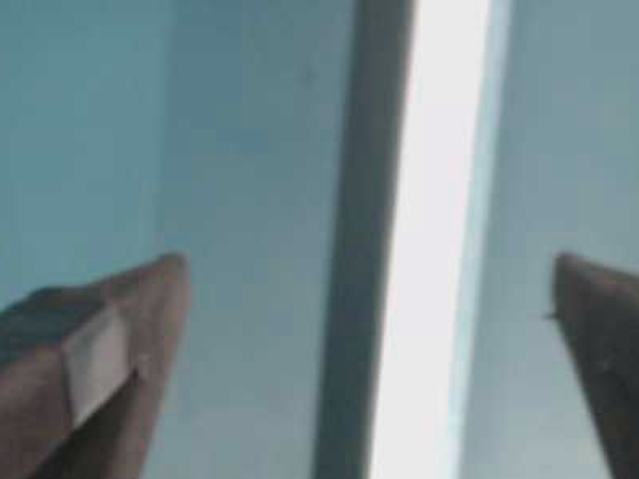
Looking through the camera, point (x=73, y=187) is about 28 cm away.
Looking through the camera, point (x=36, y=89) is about 28 cm away.
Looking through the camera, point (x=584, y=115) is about 28 cm away.
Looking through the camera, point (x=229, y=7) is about 27 cm away.
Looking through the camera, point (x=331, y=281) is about 28 cm away.
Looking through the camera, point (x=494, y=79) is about 28 cm away.
